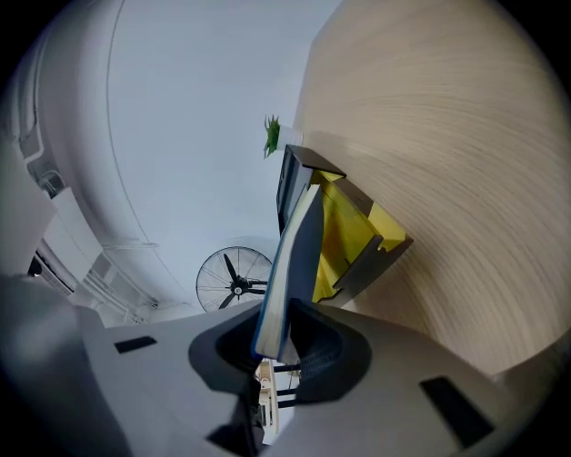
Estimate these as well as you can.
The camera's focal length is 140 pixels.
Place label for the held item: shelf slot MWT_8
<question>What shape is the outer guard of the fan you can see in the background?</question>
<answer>The fan's guard is round.</answer>
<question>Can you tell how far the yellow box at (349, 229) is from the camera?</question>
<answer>13.2 cm.</answer>
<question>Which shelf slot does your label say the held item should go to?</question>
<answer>Slot MWT_8</answer>
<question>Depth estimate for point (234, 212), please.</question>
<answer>104.2 cm.</answer>
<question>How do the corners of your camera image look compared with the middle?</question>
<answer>The corners are dark, fading to black, while the middle is brighter.</answer>
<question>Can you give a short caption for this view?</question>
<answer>Gripper holding a book beside an open box</answer>
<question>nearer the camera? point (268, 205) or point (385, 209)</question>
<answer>Point (385, 209).</answer>
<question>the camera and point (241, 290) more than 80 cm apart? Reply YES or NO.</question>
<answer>YES.</answer>
